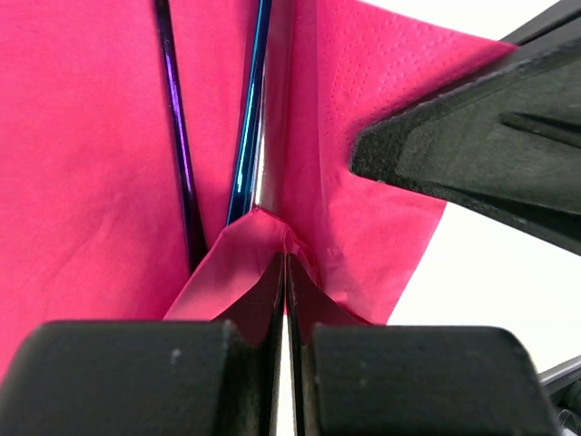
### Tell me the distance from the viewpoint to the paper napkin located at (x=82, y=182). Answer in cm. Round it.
Looks like 12 cm.

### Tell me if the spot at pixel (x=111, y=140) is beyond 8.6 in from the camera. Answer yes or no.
no

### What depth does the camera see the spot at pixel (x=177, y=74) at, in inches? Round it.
Around 5 in.

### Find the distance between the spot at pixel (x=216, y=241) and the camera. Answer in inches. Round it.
Maybe 5 in.

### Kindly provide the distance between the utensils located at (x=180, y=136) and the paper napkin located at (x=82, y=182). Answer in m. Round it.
Just about 0.03 m.

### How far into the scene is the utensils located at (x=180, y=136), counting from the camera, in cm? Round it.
12 cm or so.

